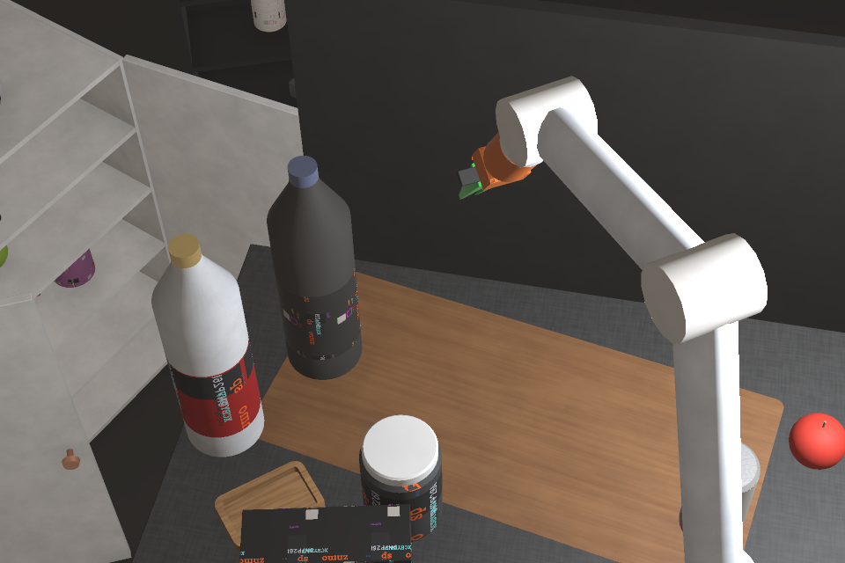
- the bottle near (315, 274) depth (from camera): 1.44 m.
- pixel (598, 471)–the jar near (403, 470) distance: 0.26 m.
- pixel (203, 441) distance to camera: 1.51 m.
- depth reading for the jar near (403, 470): 1.36 m.
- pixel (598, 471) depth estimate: 1.51 m.
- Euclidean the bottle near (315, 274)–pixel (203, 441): 0.23 m.
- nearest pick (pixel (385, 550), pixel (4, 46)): Pixel (385, 550).
